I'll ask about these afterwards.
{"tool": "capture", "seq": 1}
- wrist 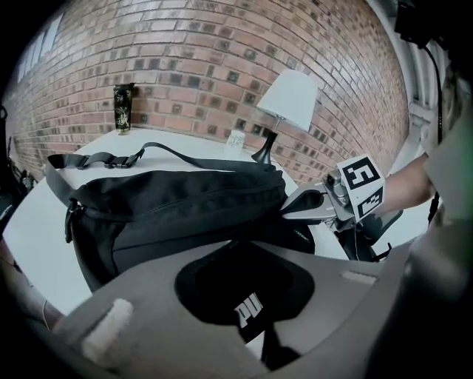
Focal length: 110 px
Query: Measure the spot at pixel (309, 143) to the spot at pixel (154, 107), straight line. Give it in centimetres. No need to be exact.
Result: 83 centimetres
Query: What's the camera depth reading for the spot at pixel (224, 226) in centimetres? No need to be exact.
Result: 11 centimetres
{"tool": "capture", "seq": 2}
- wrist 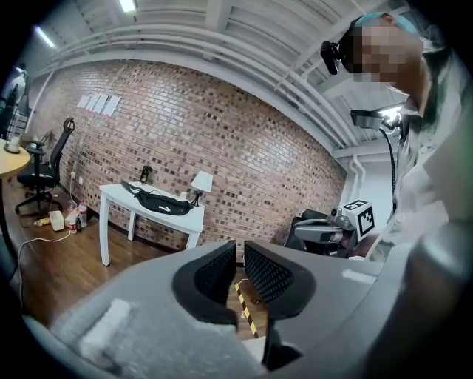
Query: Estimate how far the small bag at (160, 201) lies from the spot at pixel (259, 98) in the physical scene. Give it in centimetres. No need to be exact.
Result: 174 centimetres
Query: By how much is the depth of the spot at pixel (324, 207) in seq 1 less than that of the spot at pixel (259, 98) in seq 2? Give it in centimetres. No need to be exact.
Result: 117 centimetres
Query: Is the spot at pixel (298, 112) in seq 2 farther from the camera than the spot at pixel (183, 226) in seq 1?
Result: yes
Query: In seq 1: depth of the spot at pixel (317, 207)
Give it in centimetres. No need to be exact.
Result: 17 centimetres
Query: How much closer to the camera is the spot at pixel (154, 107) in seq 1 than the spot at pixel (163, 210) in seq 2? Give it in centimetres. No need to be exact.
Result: 29 centimetres
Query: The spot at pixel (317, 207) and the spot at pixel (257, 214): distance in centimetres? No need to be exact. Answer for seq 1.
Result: 12 centimetres
